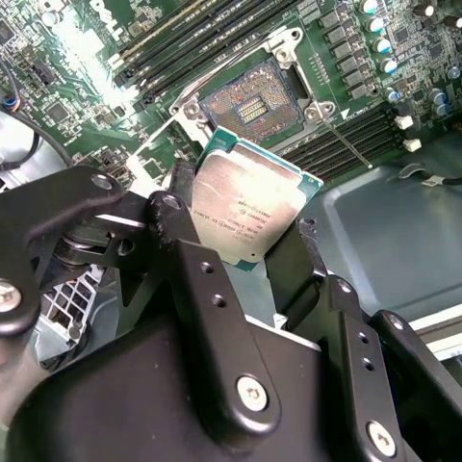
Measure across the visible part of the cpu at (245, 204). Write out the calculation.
Actual size ~ 4.2 cm
Edge pixels: (194, 177), (287, 228)
Size in the image = sqrt((287 - 194)**2 + (228 - 177)**2) = 106 px
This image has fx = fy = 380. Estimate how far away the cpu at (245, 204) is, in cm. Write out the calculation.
Distance from the camera = focal length * actual size / size in the image = 380 * 4.2 / 106 = 15.1 cm
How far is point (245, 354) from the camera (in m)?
0.07
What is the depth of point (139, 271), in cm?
11.2
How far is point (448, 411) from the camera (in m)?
0.09
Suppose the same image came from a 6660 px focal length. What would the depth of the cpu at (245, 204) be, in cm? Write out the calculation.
Distance from the camera = focal length * actual size / size in the image = 6660 * 4.2 / 106 = 263.9 cm
